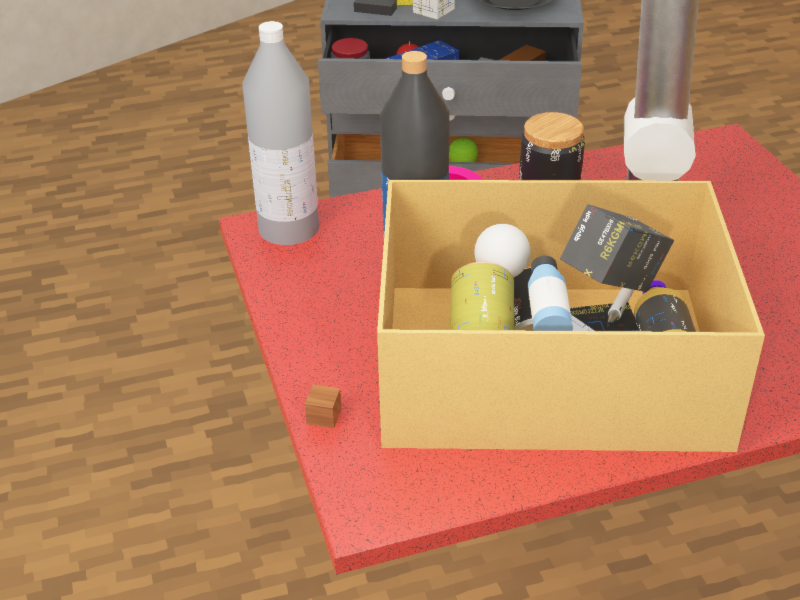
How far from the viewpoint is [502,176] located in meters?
1.730

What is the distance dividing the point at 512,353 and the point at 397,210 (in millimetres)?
323

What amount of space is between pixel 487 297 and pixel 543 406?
0.139m

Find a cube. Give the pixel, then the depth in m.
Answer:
(323, 406), 1.282 m

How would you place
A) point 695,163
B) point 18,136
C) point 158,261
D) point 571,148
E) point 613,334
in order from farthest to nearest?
point 18,136 → point 158,261 → point 695,163 → point 571,148 → point 613,334

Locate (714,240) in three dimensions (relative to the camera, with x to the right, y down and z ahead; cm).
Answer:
(37.9, -7.2, 135.1)

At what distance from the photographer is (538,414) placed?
4.054ft

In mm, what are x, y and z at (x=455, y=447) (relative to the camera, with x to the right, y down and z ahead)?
(63, 167, 1271)

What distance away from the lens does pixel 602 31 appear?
13.664ft

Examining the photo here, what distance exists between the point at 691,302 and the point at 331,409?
512 millimetres

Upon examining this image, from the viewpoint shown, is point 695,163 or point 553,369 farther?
point 695,163

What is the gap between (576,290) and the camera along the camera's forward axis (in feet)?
4.906

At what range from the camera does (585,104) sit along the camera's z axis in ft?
12.213

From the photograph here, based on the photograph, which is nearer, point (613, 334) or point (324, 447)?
point (613, 334)

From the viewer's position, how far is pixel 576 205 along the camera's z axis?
1.416m

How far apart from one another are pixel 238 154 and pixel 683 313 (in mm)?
2421

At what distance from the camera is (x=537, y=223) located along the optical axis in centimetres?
143.5

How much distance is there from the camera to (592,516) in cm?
232.3
